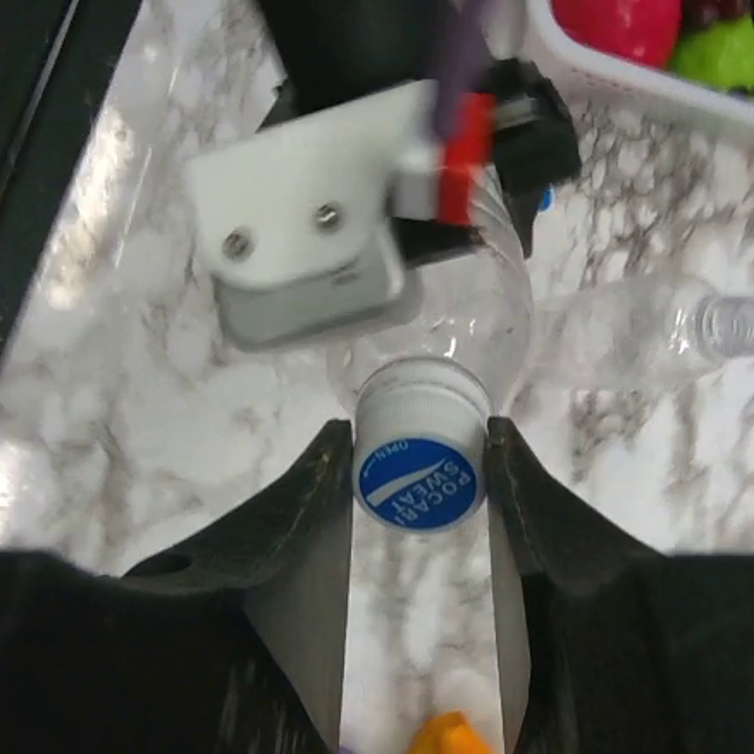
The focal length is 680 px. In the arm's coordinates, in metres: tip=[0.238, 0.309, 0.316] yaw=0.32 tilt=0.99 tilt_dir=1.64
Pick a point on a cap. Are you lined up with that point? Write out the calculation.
Cap: pixel (422, 408)
Where the gripper would land if lowered vertically: (424, 433)
Error right in the image ≈ -0.006 m
Error up in the image ≈ 0.006 m
Image right, in the arm's axes = (cos(yaw), sin(yaw)) = (cos(0.32), sin(0.32)) = (0.949, 0.315)
Image up, in the arm's axes = (-sin(yaw), cos(yaw)) = (-0.315, 0.949)
Move = error right × image right + error up × image up = -0.006 × (0.949, 0.315) + 0.006 × (-0.315, 0.949) = (-0.008, 0.004) m
New position = tip + move = (0.238, 0.309) + (-0.008, 0.004) = (0.230, 0.313) m
Distance to move = √((-0.008)² + 0.004²) = 0.009 m
Lined up (within 0.02 m)? 0.009 < 0.02, so yes
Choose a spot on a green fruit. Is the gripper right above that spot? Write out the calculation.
Green fruit: pixel (729, 55)
Where the gripper would land if lowered vertically: (424, 433)
Error right in the image ≈ 0.294 m
Error up in the image ≈ 0.242 m
Image right, in the arm's axes = (cos(yaw), sin(yaw)) = (cos(0.32), sin(0.32)) = (0.949, 0.315)
Image up, in the arm's axes = (-sin(yaw), cos(yaw)) = (-0.315, 0.949)
Move = error right × image right + error up × image up = 0.294 × (0.949, 0.315) + 0.242 × (-0.315, 0.949) = (0.203, 0.322) m
New position = tip + move = (0.238, 0.309) + (0.203, 0.322) = (0.441, 0.631) m
Distance to move = √(0.203² + 0.322²) = 0.381 m
Lined up (within 0.02 m)? 0.381 ≥ 0.02, so no
